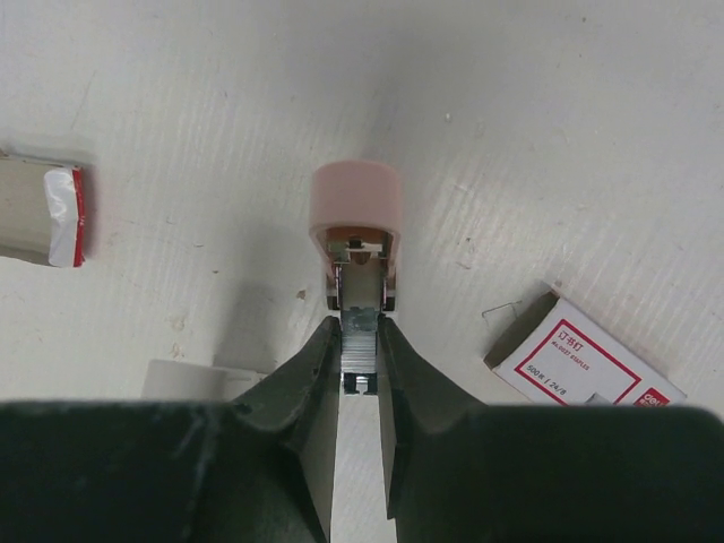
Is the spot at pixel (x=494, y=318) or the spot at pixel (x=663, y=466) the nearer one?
spot at pixel (x=663, y=466)
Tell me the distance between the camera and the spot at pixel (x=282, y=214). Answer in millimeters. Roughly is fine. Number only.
168
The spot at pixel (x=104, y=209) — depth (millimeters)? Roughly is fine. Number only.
170
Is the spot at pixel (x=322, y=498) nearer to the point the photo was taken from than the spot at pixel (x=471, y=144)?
Yes.
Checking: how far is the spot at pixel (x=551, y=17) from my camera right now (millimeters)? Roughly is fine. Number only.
147
